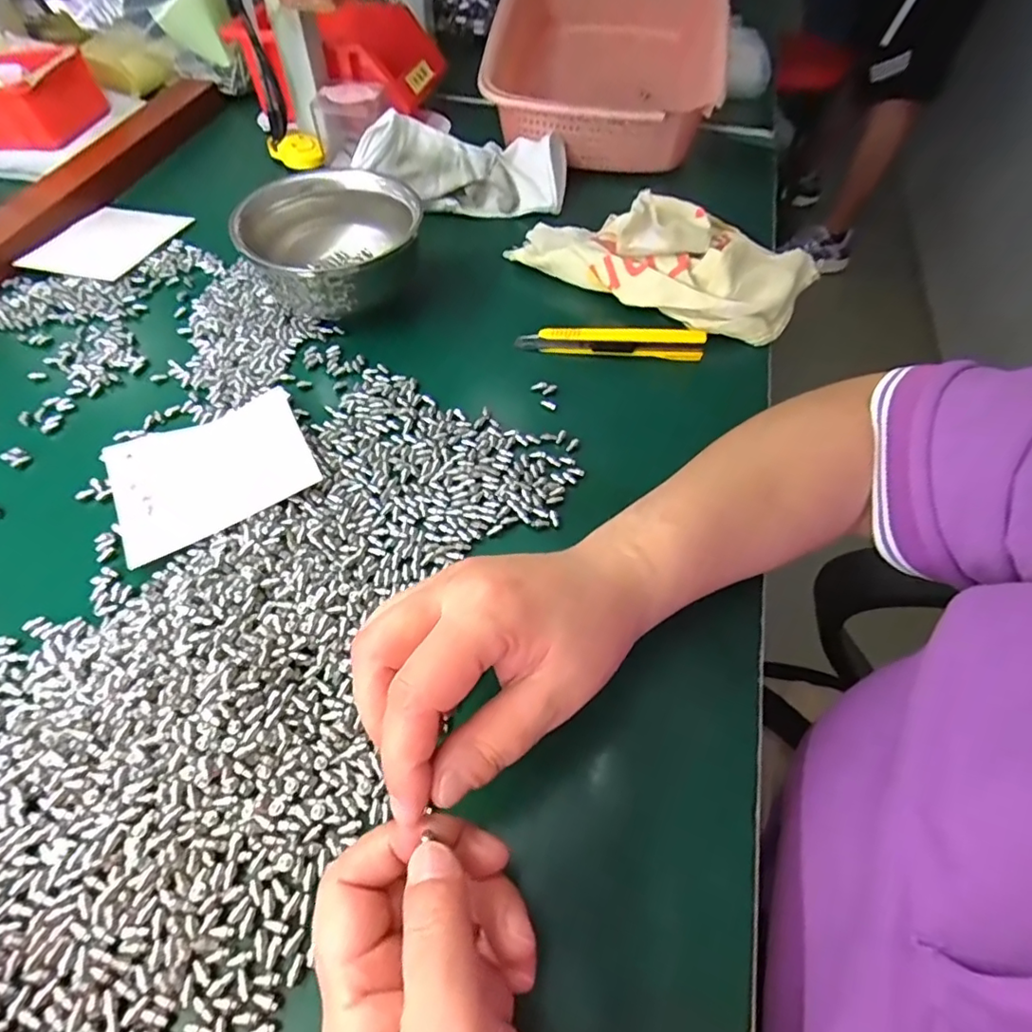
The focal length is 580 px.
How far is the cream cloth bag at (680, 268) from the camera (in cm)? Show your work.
Opposite edges: (532, 228), (792, 316)
True size ≈ 20.7 cm
Apparent size = √((792 − 532)² + (316 − 228)²) = 274 px
Distance = focal length × true size ÷ apparent size = 580 × 20.7 ÷ 274 = 43.8 cm
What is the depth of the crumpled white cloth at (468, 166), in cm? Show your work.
Opposite edges: (354, 150), (566, 184)
True size ≈ 18.9 cm
Apparent size = √((566 − 354)² + (184 − 150)²) = 215 px
Distance = focal length × true size ÷ apparent size = 580 × 18.9 ÷ 215 = 51.0 cm
